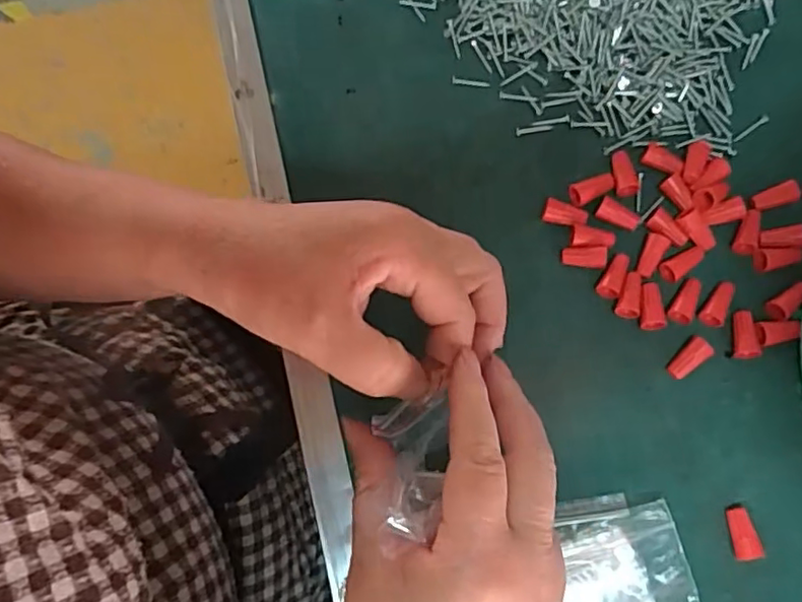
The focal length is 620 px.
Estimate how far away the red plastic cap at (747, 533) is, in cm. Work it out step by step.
Opposite edges: (736, 504), (751, 561)
Real size: about 2.8 cm
Apparent size = sqrt((751 - 736)^2 + (561 - 504)^2) = 59 px
Depth = focal length * real size / apparent size = 620 * 2.8 / 59 = 29.4 cm
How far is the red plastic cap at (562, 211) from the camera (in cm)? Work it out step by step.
Opposite edges: (543, 208), (587, 221)
Real size: about 2.4 cm
Apparent size = sqrt((587 - 543)^2 + (221 - 208)^2) = 46 px
Depth = focal length * real size / apparent size = 620 * 2.4 / 46 = 32.3 cm
